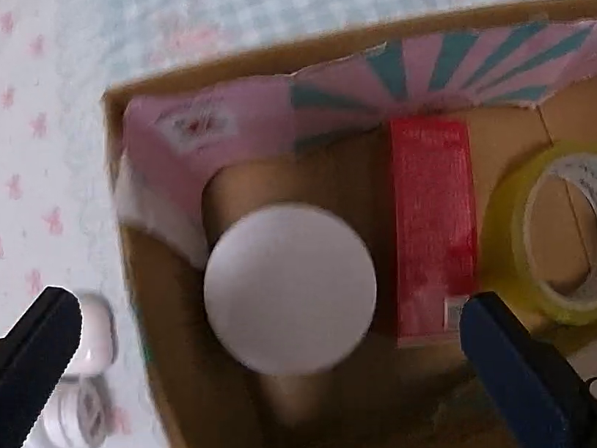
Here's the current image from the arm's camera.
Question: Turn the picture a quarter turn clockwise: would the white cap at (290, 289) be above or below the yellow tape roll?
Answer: above

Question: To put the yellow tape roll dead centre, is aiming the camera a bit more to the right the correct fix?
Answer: yes

